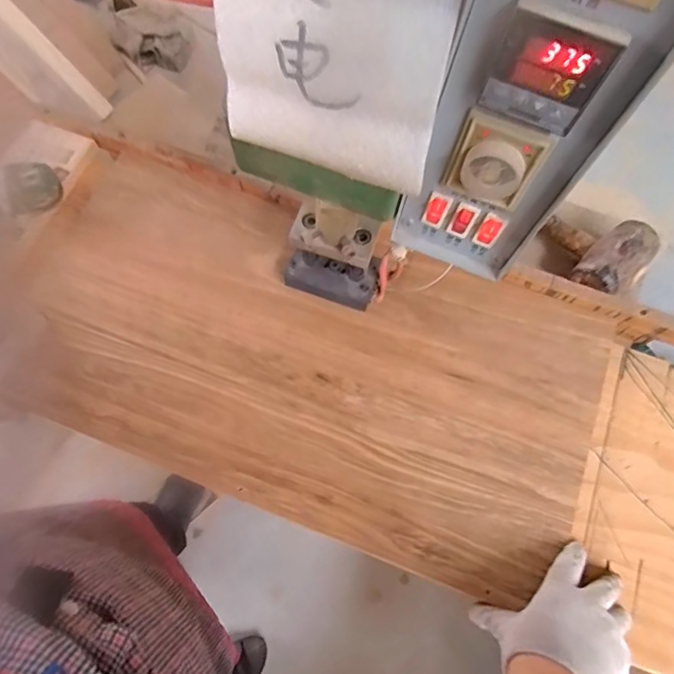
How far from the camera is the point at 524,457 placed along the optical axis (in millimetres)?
506

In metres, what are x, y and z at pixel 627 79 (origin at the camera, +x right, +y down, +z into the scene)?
(0.127, -0.112, 0.234)

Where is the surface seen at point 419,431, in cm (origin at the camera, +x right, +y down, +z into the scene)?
(8.5, 10.1, 51.5)

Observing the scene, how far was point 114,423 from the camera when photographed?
1.644 feet

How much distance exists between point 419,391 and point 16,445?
121.9cm

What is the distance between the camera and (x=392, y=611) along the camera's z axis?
1.16 metres

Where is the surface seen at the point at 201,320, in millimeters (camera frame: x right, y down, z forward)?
(-153, -17, 556)

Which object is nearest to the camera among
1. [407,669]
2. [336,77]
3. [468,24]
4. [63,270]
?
[468,24]

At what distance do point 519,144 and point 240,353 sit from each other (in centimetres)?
35.6

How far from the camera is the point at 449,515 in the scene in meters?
0.48

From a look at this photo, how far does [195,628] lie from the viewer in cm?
43.0

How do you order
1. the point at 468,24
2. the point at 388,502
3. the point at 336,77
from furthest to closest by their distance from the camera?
the point at 388,502, the point at 336,77, the point at 468,24

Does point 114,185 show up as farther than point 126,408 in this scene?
Yes

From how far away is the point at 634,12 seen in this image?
0.696ft

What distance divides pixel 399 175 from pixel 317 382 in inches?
10.93

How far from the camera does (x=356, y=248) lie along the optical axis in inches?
19.05

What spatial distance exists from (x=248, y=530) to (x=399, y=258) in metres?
0.93

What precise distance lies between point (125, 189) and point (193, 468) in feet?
1.18

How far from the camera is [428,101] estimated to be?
0.847 feet

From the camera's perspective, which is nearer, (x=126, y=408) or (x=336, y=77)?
(x=336, y=77)

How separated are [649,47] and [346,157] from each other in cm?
14.8

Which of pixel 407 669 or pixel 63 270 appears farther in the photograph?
pixel 407 669

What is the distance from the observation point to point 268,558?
117.7 cm
